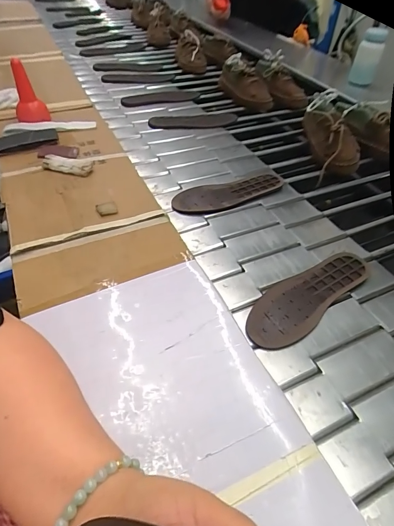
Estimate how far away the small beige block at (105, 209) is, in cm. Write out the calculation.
Opposite edges: (96, 211), (117, 207)
True span across the line of sight: about 3.6 cm
Apparent span = sqrt((117 - 96)^2 + (211 - 207)^2) = 21 px
Focal length: about 330 px
Distance = focal length * true span / apparent span = 330 * 3.6 / 21 = 56.6 cm
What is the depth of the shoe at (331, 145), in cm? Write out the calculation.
Opposite edges: (318, 107), (341, 175)
True span across the line of sight: about 17.6 cm
Apparent span = sqrt((341 - 318)^2 + (175 - 107)^2) = 72 px
Distance = focal length * true span / apparent span = 330 * 17.6 / 72 = 80.7 cm
